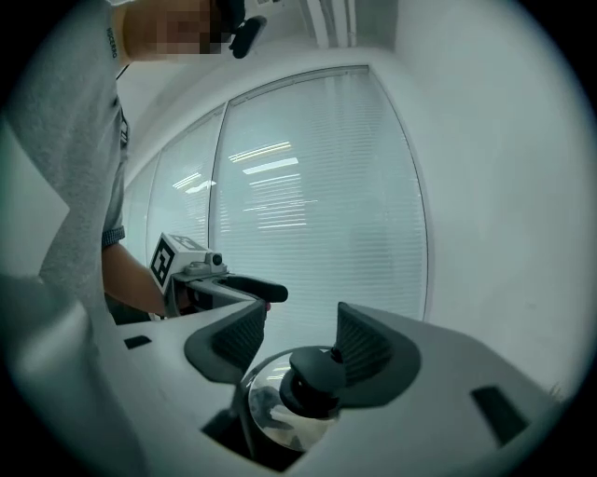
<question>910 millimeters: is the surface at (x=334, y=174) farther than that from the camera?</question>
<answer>no</answer>
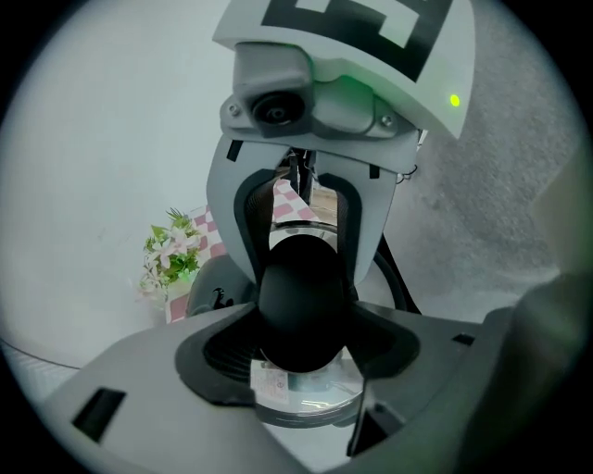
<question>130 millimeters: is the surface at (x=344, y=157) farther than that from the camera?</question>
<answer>no</answer>
